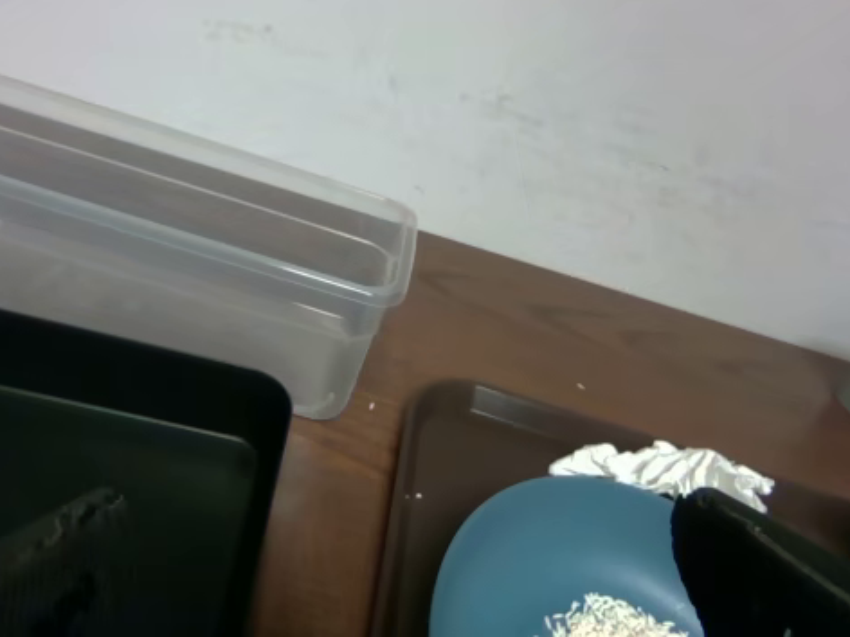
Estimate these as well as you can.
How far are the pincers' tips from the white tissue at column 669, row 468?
0.313 metres
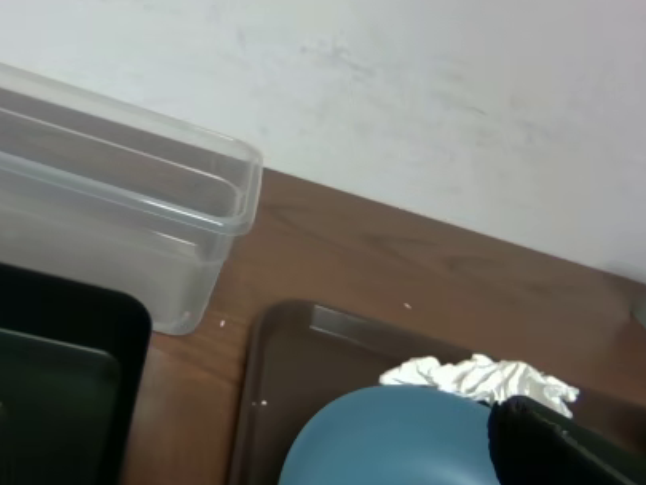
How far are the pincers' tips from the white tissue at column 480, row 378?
0.311 metres
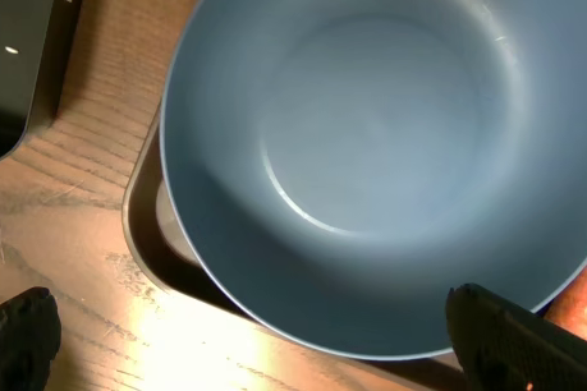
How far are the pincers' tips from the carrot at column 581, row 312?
0.217 metres
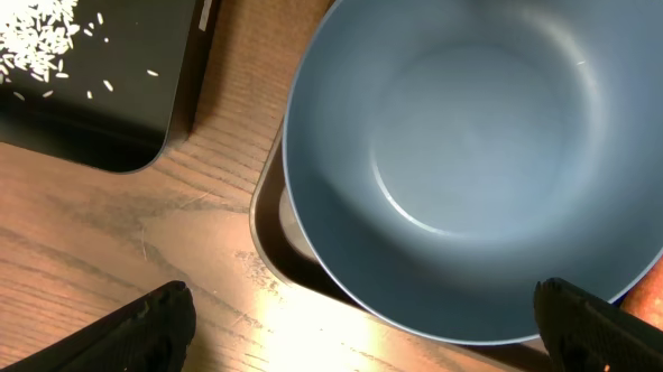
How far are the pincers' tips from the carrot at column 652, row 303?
0.217 metres
